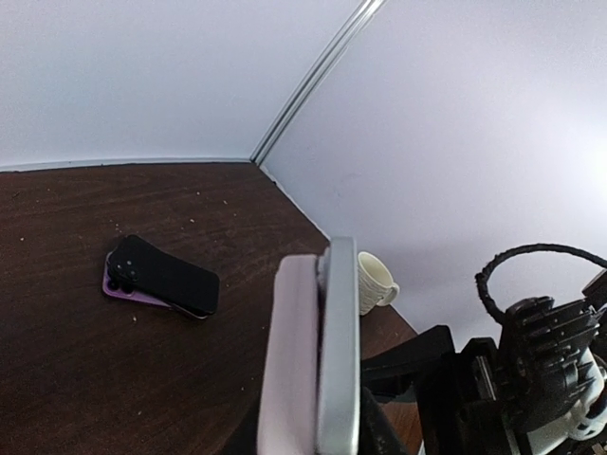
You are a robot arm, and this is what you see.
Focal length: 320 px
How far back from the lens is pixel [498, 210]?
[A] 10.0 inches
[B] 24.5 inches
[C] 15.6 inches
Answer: B
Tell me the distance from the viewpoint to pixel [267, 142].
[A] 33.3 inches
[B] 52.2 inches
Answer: A
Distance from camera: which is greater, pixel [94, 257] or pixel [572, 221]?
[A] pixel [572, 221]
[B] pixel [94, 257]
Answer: A
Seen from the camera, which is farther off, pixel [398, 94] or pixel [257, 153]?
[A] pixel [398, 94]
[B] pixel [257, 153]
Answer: B
